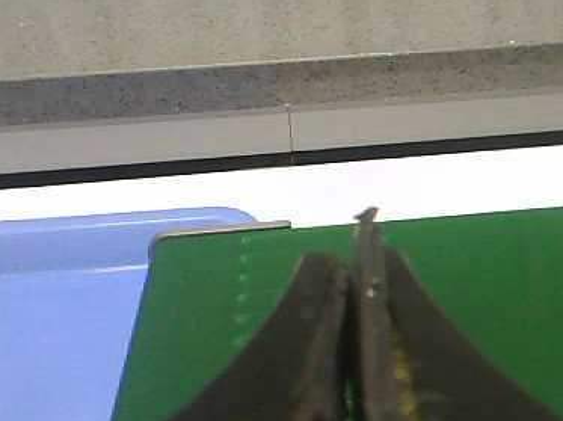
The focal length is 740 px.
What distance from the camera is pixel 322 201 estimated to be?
0.565m

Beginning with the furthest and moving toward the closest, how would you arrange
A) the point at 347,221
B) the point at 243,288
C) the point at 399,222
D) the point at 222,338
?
the point at 347,221 > the point at 399,222 > the point at 243,288 > the point at 222,338

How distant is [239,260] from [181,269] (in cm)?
3.0

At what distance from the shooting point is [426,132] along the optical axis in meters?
0.594

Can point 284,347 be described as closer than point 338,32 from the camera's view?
Yes

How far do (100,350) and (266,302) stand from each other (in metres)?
0.127

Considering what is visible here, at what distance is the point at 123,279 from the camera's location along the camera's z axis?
1.652ft

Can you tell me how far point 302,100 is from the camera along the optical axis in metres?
0.575

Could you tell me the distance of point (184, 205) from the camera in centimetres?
57.3

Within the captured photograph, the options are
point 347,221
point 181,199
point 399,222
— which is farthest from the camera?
point 181,199

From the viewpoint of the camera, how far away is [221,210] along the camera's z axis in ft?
1.651

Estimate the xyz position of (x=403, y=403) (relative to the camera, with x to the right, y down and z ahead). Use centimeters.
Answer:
(1.2, 1.8, 7.1)

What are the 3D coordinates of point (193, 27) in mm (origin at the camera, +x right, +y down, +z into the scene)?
(-74, -153, 621)

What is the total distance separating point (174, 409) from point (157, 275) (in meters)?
0.087

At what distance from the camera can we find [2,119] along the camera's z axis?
1.900 feet

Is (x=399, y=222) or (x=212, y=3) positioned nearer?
(x=399, y=222)

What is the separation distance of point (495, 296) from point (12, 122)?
1.278ft

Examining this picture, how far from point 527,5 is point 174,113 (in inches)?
12.39

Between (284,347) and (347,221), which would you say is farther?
(347,221)

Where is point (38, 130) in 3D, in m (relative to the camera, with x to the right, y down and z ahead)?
(-0.184, -0.062, 0.585)

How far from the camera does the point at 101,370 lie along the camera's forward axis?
444mm

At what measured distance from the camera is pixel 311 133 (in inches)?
23.37
